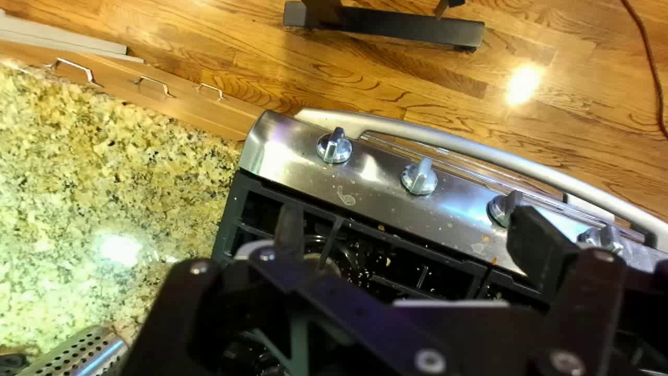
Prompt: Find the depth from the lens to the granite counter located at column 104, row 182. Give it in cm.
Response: The camera is 59.8cm from the granite counter located at column 104, row 182.

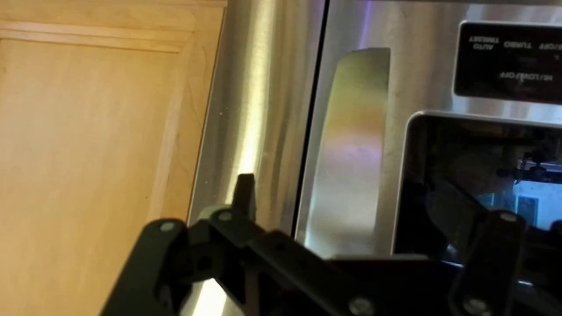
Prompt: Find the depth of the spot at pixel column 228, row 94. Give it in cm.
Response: The camera is 23.4cm from the spot at pixel column 228, row 94.

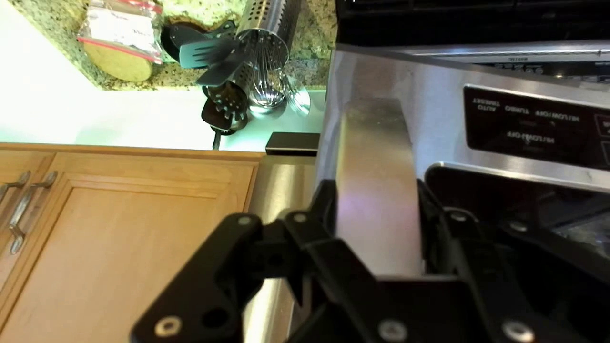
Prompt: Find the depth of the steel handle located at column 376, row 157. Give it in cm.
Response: The camera is 16.2cm from the steel handle located at column 376, row 157.

